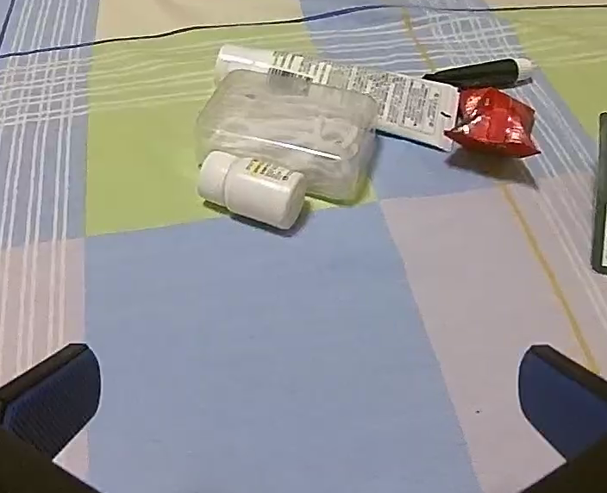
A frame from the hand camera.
Input: Checking: how far is point (42,352) from my camera right now? Report lengths in centimeters. Digits only.
Output: 25.7
Input: how far point (159,421) from point (284,285)
Report lengths in centimeters. Digits only.
Output: 8.2
Input: Please verify whether the lens is less than 10cm from point (11,248). True or false?
Output: false
Input: What depth would a depth sensor at the camera report for point (284,285)? Report lengths in centimeters. Digits only.
Output: 28.4
Input: am i right that point (40,34) is further from camera than point (159,421)
True or false?
Output: true
Input: Please report the distance between the lens and point (4,198). Report lengths in centimeters. Digits only.
Output: 30.9
